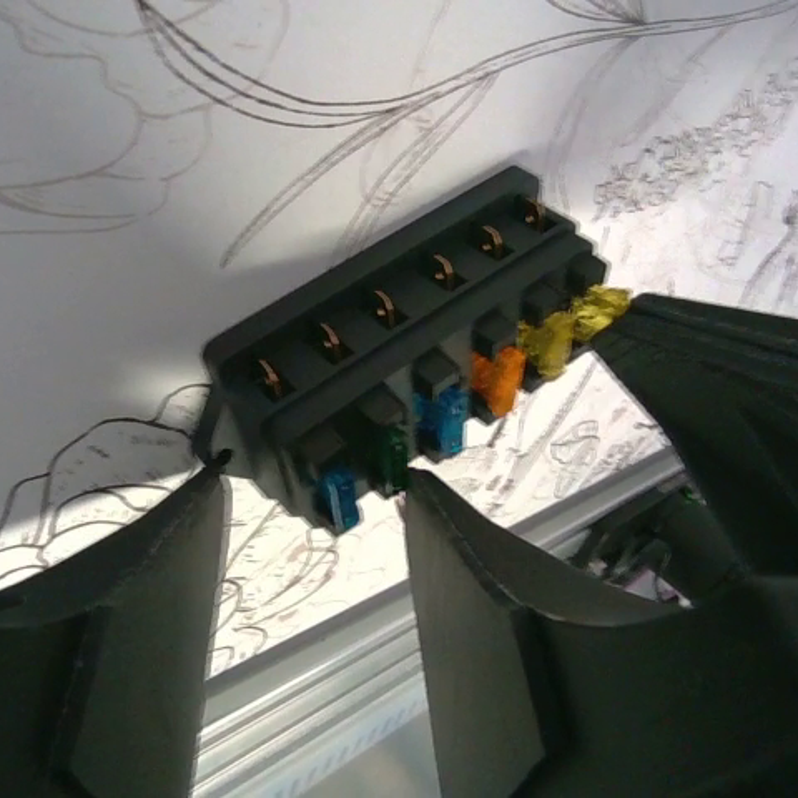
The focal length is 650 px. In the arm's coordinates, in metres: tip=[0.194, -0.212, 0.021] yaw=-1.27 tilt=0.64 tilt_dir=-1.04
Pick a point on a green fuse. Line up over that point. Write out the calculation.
Green fuse: at (391, 439)
Where the gripper would land: (292, 480)
Error right in the image ≈ 0.013 m
Error up in the image ≈ 0.019 m
Image right, in the arm's axes = (cos(yaw), sin(yaw)) = (cos(-1.27), sin(-1.27)) = (0.296, -0.955)
Image up, in the arm's axes = (-sin(yaw), cos(yaw)) = (0.955, 0.296)
Move = error right × image right + error up × image up = 0.013 × (0.296, -0.955) + 0.019 × (0.955, 0.296) = (0.022, -0.007) m
Goal = tip + move = (0.194, -0.212) + (0.022, -0.007) = (0.216, -0.219) m
Length of the move = √(0.022² + (-0.007)²) = 0.023 m
Already lined up (within 0.02 m)? 0.023 ≥ 0.02, so no
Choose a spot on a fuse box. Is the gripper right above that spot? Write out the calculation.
Fuse box: at (358, 374)
Where the gripper would land: (292, 480)
Error right in the image ≈ 0.014 m
Error up in the image ≈ 0.028 m
Image right, in the arm's axes = (cos(yaw), sin(yaw)) = (cos(-1.27), sin(-1.27)) = (0.296, -0.955)
Image up, in the arm's axes = (-sin(yaw), cos(yaw)) = (0.955, 0.296)
Move = error right × image right + error up × image up = 0.014 × (0.296, -0.955) + 0.028 × (0.955, 0.296) = (0.031, -0.005) m
Goal = tip + move = (0.194, -0.212) + (0.031, -0.005) = (0.225, -0.217) m
Length of the move = √(0.031² + (-0.005)²) = 0.031 m
Lined up (within 0.02 m)? 0.031 ≥ 0.02, so no
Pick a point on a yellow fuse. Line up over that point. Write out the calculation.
Yellow fuse: at (602, 306)
Where the gripper would land: (292, 480)
Error right in the image ≈ 0.078 m
Error up in the image ≈ 0.026 m
Image right, in the arm's axes = (cos(yaw), sin(yaw)) = (cos(-1.27), sin(-1.27)) = (0.296, -0.955)
Image up, in the arm's axes = (-sin(yaw), cos(yaw)) = (0.955, 0.296)
Move = error right × image right + error up × image up = 0.078 × (0.296, -0.955) + 0.026 × (0.955, 0.296) = (0.048, -0.067) m
Goal = tip + move = (0.194, -0.212) + (0.048, -0.067) = (0.242, -0.279) m
Length of the move = √(0.048² + (-0.067)²) = 0.082 m
Already lined up (within 0.02 m)? 0.082 ≥ 0.02, so no
